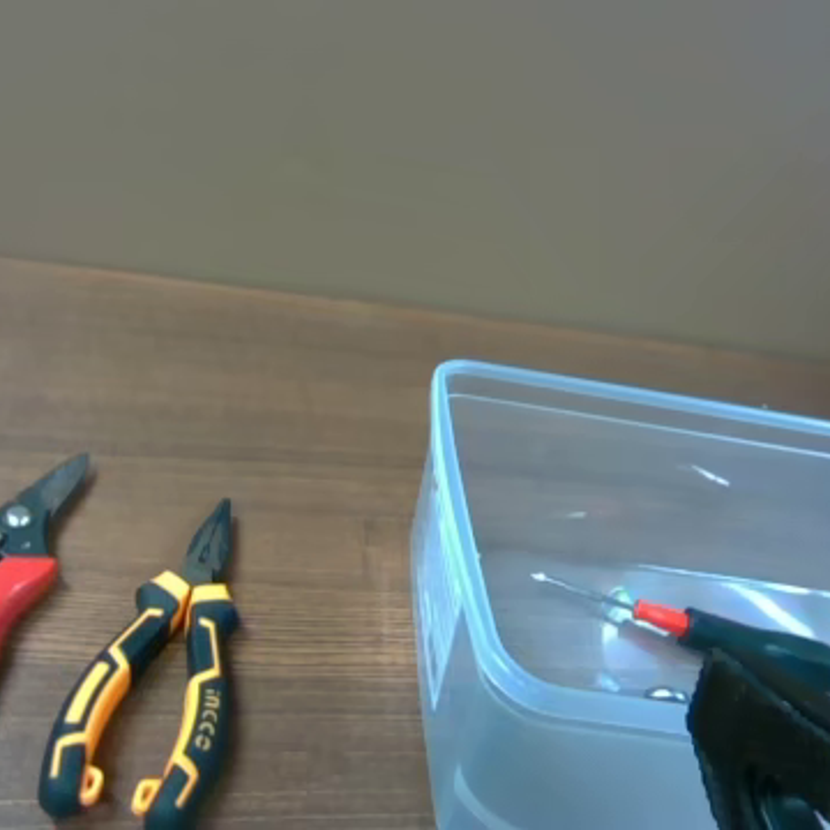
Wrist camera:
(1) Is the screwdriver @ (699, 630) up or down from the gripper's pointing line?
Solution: Down
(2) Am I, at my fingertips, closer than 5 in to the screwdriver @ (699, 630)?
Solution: No
